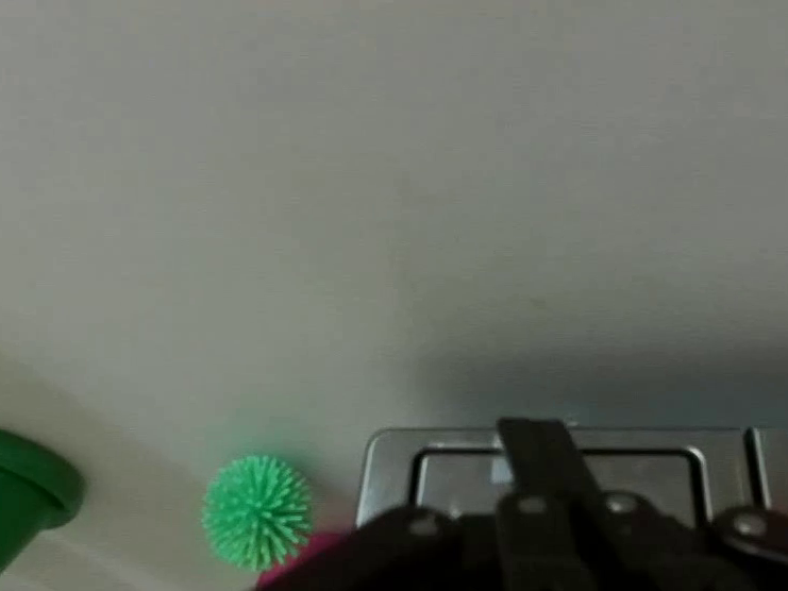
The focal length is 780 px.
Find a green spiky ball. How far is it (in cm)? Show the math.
Pixel: (258, 524)
Opposite edges: (257, 456), (257, 571)
Apparent span = 571 - 456 = 115 px
Actual span ≈ 3.9 cm
Distance = focal length · actual span / apparent span = 780 · 3.9 / 115 = 26.5 cm
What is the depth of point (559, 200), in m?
0.161
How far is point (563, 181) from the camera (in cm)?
15.7
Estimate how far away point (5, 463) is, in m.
0.286
